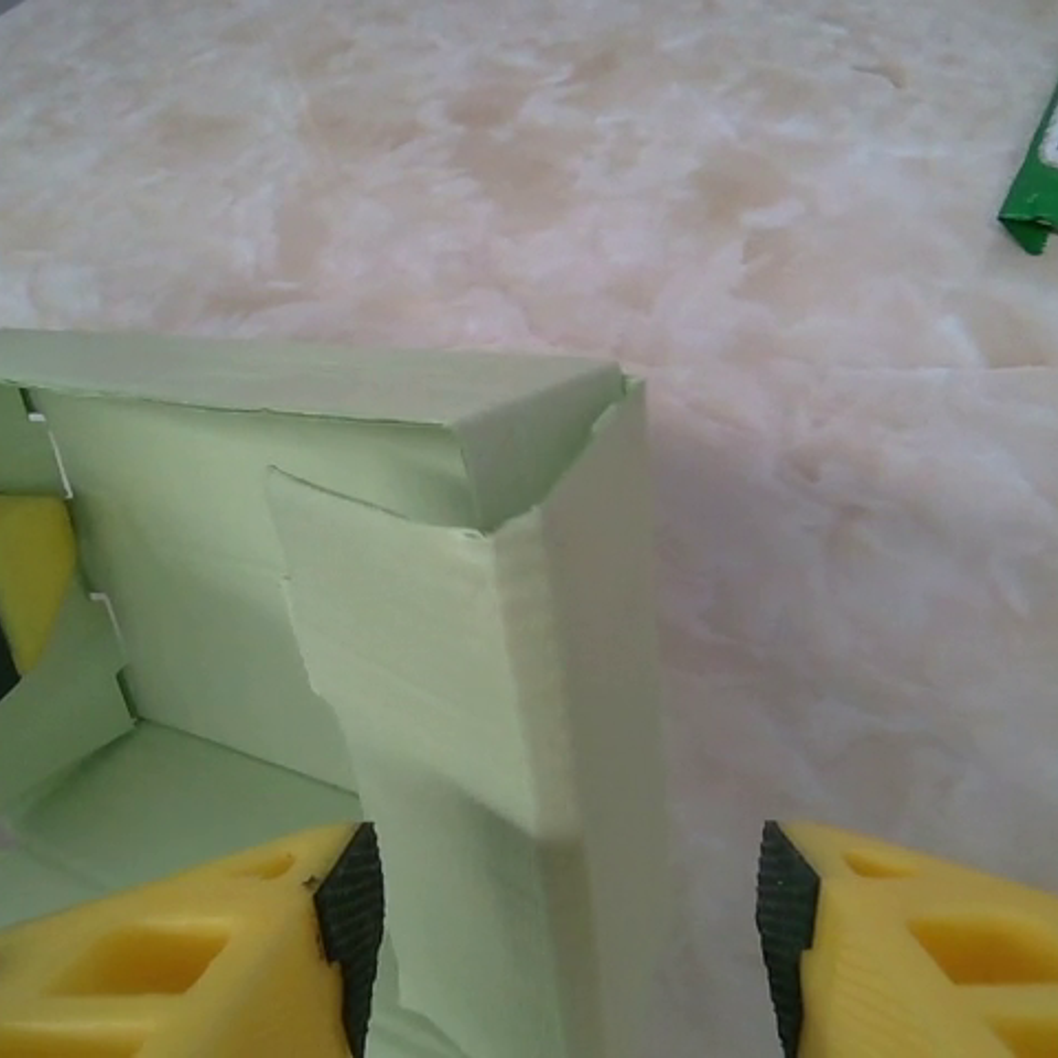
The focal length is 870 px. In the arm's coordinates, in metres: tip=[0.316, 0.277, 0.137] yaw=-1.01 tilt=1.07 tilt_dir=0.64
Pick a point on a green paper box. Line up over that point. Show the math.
Green paper box: pixel (470, 627)
Going straight down, the gripper lands at: (648, 1008)
Offset right in the picture ≈ -0.008 m
Offset up in the picture ≈ 0.019 m
Picture right, in the arm's axes = (cos(yaw), sin(yaw)) = (cos(-1.01), sin(-1.01)) = (0.532, -0.847)
Picture up, in the arm's axes = (-sin(yaw), cos(yaw)) = (0.847, 0.532)
Move = offset right × picture right + offset up × picture up = -0.008 × (0.532, -0.847) + 0.019 × (0.847, 0.532) = (0.012, 0.017) m
Goal = tip + move = (0.316, 0.277) + (0.012, 0.017) = (0.328, 0.294) m
Distance to move = √(0.012² + 0.017²) = 0.021 m
Lined up before the move (within 0.02 m)? 0.021 ≥ 0.02, so no
